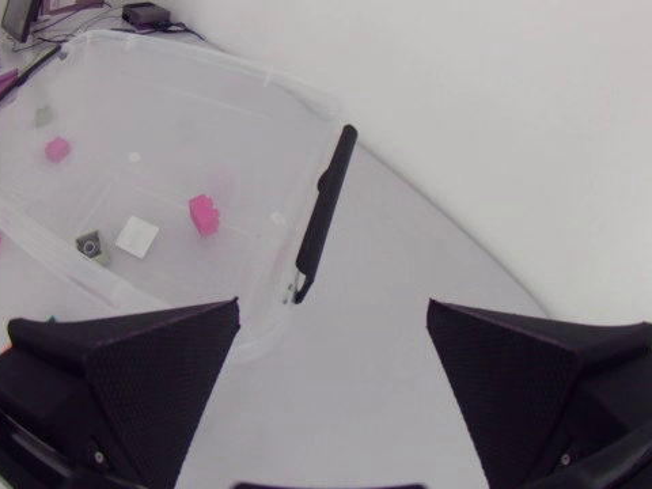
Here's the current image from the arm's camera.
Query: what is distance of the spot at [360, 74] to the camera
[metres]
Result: roughly 0.506 metres
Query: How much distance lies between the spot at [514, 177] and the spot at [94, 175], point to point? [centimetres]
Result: roughly 62.4 centimetres
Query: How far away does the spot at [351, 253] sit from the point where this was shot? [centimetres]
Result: roughly 39.5 centimetres
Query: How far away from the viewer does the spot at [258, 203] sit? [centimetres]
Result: roughly 39.2 centimetres
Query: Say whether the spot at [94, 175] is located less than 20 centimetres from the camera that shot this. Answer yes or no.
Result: no
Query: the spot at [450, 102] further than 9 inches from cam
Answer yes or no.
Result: yes
